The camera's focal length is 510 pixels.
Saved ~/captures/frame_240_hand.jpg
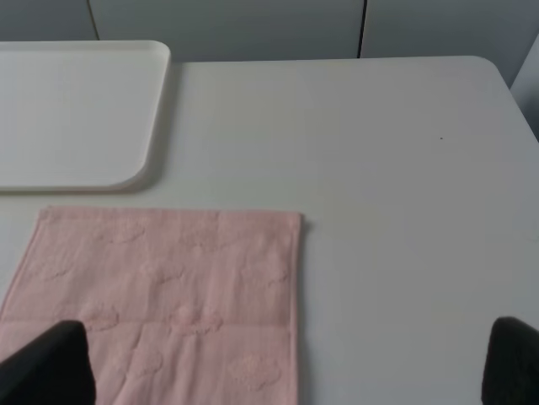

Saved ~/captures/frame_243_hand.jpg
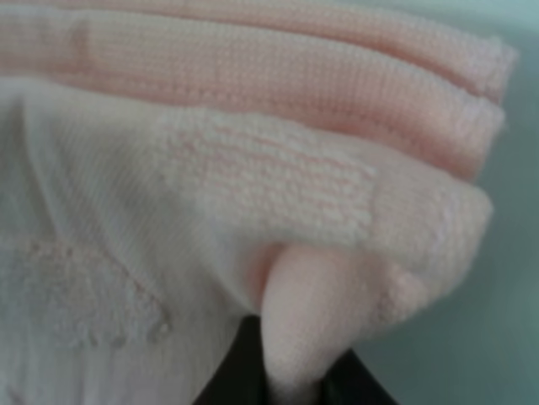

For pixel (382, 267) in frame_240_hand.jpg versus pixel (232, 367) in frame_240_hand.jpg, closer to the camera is pixel (232, 367) in frame_240_hand.jpg.
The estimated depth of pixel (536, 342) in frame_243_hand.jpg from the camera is 0.109 meters.
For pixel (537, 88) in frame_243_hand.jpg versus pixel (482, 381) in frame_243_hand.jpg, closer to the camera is pixel (537, 88) in frame_243_hand.jpg.
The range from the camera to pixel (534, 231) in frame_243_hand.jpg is 0.100 meters.
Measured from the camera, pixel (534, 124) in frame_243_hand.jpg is 0.093 meters away.
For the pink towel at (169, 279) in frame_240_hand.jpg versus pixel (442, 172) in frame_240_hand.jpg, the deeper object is pixel (442, 172) in frame_240_hand.jpg.
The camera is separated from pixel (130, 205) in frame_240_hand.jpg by 0.484 meters.
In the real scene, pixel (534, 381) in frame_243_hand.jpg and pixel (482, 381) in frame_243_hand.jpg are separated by 0.011 meters, point to point.
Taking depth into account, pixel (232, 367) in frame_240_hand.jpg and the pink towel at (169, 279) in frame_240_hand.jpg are 0.096 meters apart.
